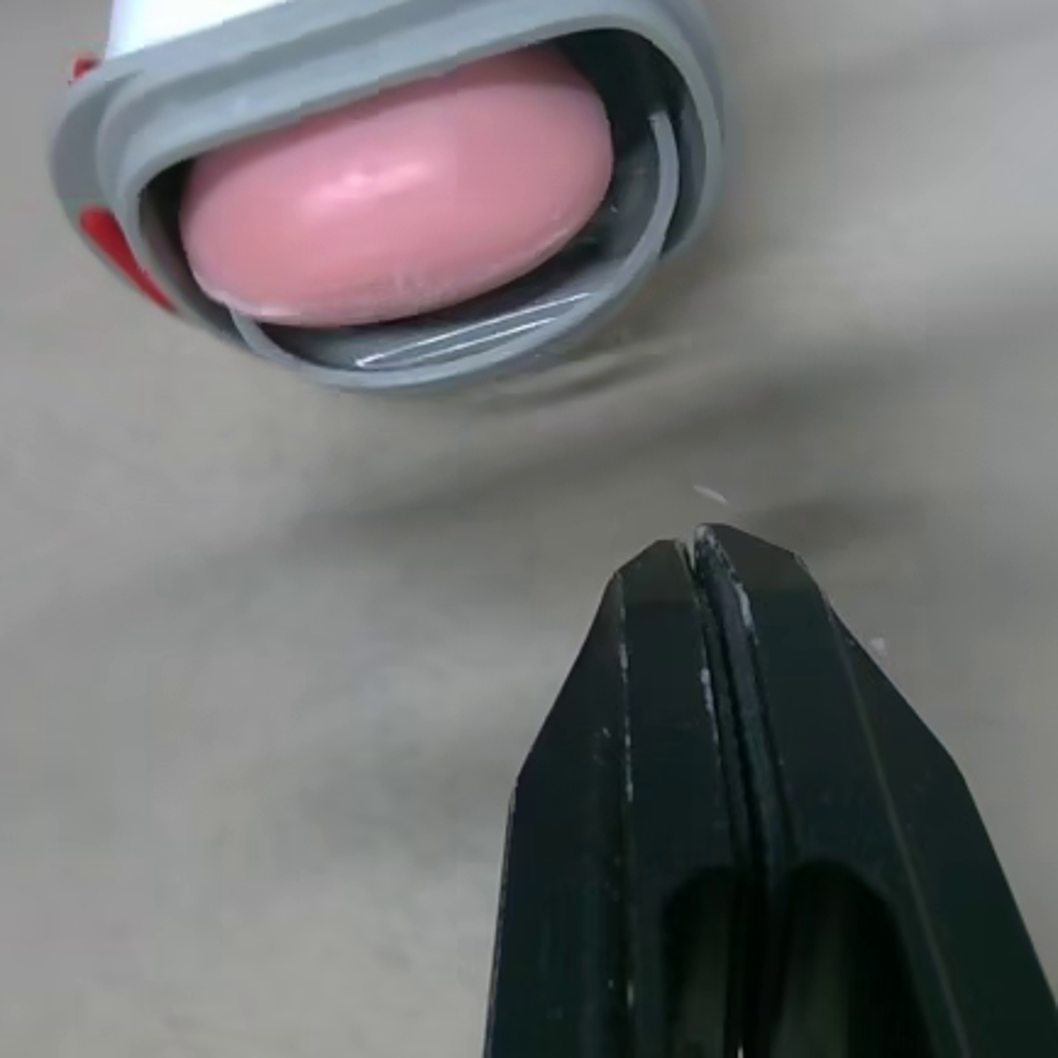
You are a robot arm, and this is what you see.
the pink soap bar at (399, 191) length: 48mm
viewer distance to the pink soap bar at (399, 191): 98mm
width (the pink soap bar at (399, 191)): 22mm
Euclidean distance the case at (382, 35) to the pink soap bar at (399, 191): 15mm
